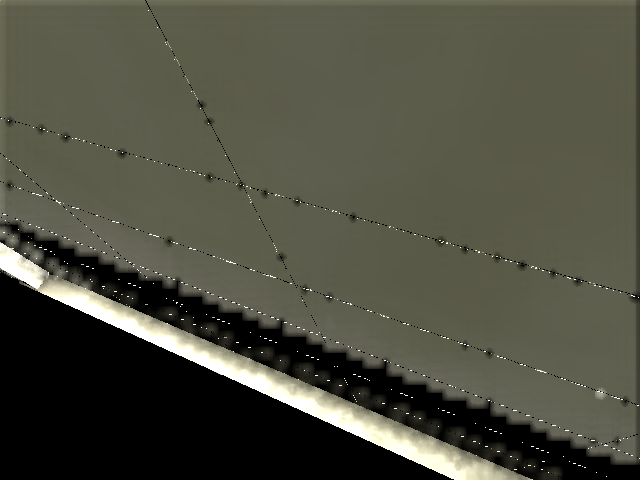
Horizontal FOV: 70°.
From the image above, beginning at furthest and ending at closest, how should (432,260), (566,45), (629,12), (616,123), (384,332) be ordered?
(384,332)
(432,260)
(616,123)
(566,45)
(629,12)

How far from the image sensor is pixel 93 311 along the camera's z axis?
2281 millimetres

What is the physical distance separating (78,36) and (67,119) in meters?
0.210

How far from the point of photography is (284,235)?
25.26 inches

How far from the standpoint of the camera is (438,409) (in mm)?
1249

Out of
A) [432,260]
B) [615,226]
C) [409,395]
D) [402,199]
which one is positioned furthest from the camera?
[409,395]

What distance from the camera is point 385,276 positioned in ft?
2.028

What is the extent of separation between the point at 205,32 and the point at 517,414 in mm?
938

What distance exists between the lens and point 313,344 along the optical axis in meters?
1.197

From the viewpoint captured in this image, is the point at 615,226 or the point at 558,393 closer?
the point at 615,226

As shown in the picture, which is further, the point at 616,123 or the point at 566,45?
the point at 616,123

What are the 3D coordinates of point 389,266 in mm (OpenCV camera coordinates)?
(89, 34, 585)

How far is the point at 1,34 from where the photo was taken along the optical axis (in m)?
0.488

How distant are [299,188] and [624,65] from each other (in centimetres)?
32.4

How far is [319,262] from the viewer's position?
2.214ft

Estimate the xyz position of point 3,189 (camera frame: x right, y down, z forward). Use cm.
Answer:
(-79.3, -12.6, 114.2)

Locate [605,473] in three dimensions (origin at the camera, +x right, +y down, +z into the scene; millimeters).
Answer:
(675, 552, 1078)

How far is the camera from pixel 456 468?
5.530ft

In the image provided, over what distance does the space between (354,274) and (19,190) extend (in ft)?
2.904

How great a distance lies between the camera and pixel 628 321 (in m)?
0.461

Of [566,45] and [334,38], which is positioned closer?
[566,45]

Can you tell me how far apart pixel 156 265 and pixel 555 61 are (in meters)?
1.072

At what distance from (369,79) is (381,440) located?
171.4 centimetres
